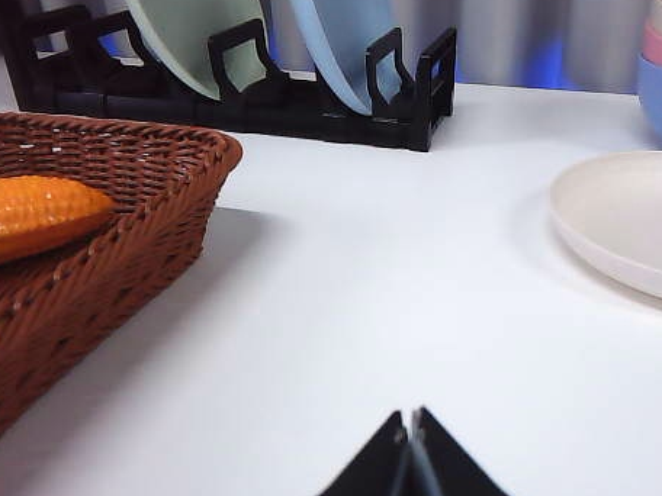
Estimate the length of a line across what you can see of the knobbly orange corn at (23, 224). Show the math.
True size ≈ 4.3 cm
Edge pixels: (19, 178), (26, 256)
Size in the image = √((26 - 19)² + (256 - 178)²) = 78 px
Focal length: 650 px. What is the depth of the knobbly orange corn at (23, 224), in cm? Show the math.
Depth = focal length · true size / size in the image = 650 · 4.3 / 78 = 35.8 cm
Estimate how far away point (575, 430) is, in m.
0.286
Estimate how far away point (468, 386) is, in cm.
31.0
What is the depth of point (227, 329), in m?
0.345
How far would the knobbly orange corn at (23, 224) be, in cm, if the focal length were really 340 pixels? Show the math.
Depth = focal length · true size / size in the image = 340 · 4.3 / 78 = 18.7 cm
